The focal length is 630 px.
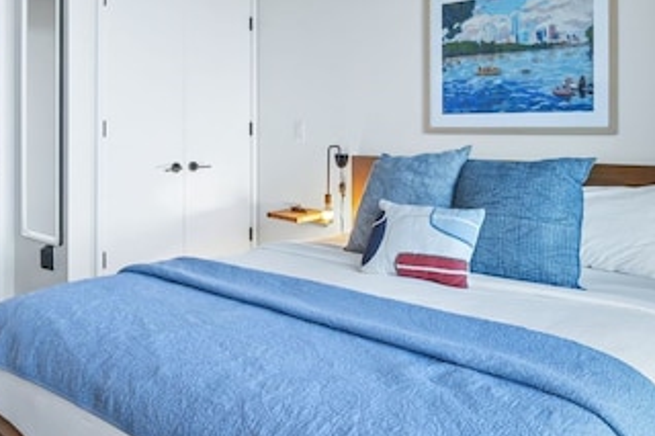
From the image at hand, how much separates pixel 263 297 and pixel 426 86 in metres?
1.83

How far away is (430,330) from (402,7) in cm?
224

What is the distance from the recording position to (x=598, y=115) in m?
2.67

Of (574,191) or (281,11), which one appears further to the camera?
(281,11)

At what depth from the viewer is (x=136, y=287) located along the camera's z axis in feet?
6.89

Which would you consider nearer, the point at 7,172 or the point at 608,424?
the point at 608,424

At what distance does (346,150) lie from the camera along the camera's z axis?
372 cm

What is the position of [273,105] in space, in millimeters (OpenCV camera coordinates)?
(-352, -761, 4144)

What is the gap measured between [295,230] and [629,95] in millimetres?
2241

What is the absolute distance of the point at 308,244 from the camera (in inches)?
120

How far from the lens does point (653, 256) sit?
228 centimetres

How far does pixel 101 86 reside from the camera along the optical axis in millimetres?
3490

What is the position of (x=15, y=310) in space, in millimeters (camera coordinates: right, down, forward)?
(-923, 261, 1978)

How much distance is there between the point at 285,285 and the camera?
2105mm

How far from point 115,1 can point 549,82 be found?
241 cm

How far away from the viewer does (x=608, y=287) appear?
7.06 feet

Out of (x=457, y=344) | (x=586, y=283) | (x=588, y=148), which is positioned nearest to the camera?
(x=457, y=344)

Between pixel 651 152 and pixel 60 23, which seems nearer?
pixel 651 152

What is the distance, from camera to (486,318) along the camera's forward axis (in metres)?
1.80

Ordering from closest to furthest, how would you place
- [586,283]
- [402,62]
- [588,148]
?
1. [586,283]
2. [588,148]
3. [402,62]

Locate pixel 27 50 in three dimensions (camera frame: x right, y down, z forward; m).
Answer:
(-1.75, -1.00, 3.69)

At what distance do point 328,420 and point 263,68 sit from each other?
10.9ft

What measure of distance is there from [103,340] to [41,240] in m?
2.28
